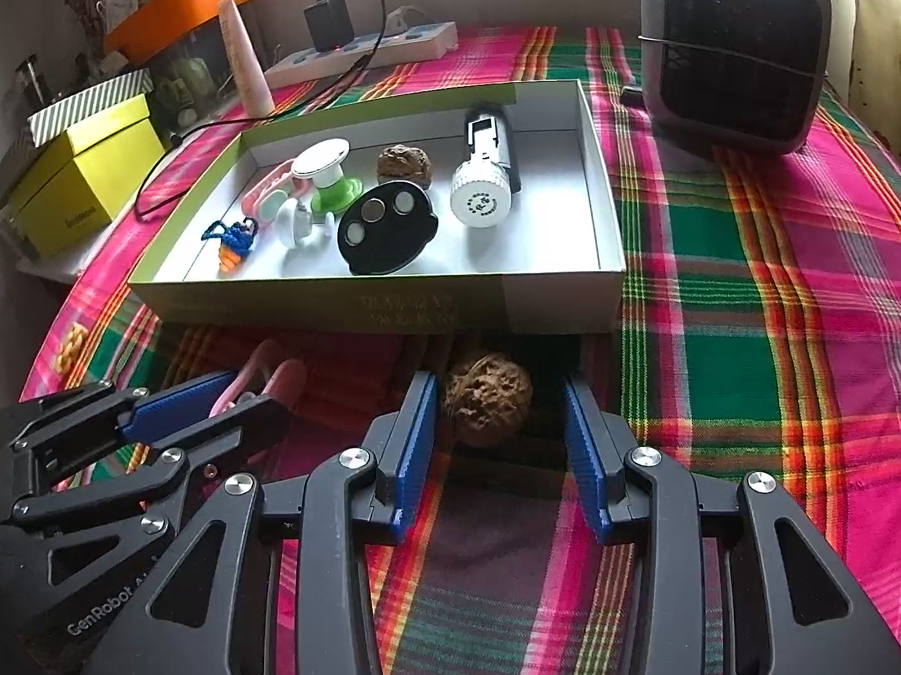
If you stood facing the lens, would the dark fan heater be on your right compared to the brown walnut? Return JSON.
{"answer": "no"}
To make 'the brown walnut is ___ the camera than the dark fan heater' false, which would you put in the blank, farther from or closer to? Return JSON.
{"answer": "farther from"}
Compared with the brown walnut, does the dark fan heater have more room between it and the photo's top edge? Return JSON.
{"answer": "no"}
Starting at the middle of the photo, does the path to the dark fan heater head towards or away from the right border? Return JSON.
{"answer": "towards"}
